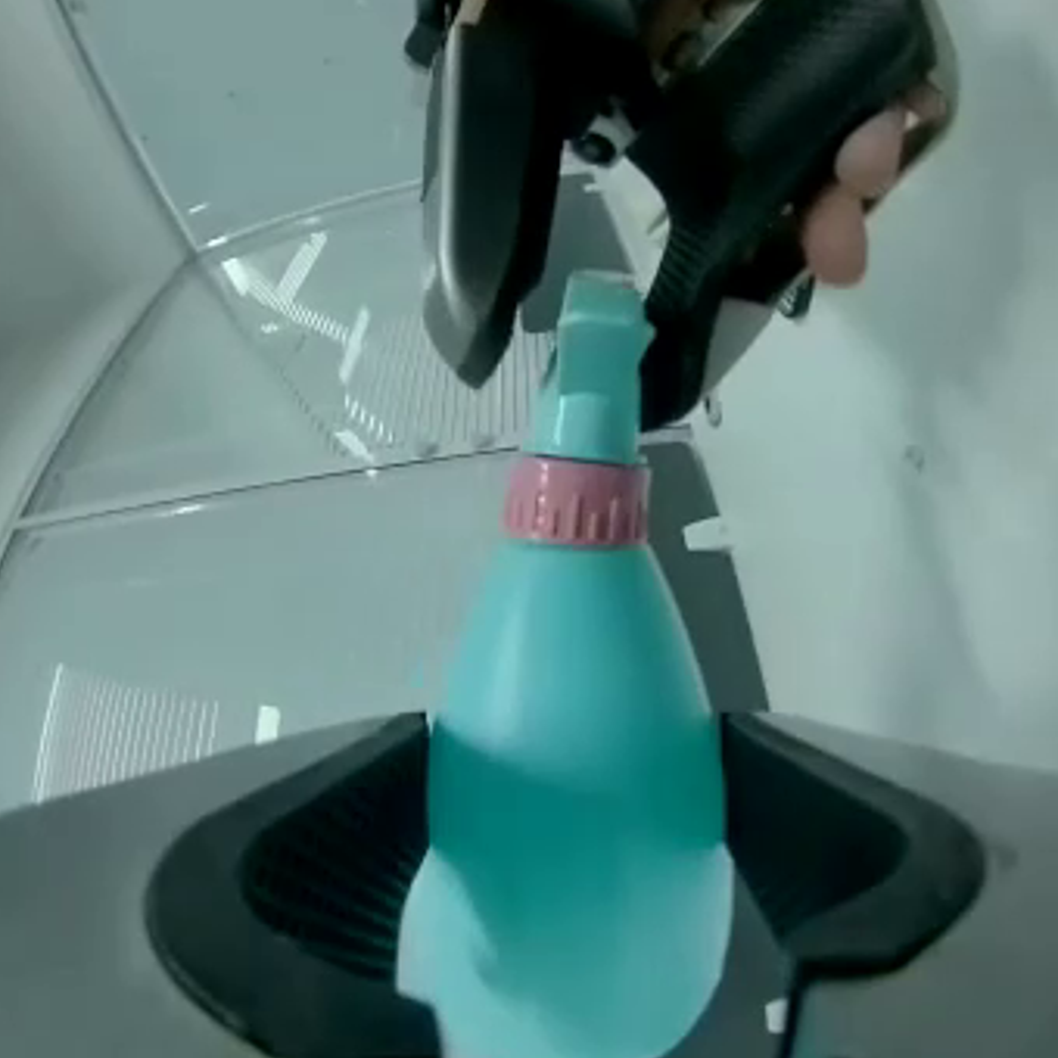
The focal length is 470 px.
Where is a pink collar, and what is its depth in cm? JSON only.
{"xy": [577, 499], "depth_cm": 7.8}
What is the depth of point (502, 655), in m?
0.078
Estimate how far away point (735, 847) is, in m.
0.074
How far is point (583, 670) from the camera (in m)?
0.074
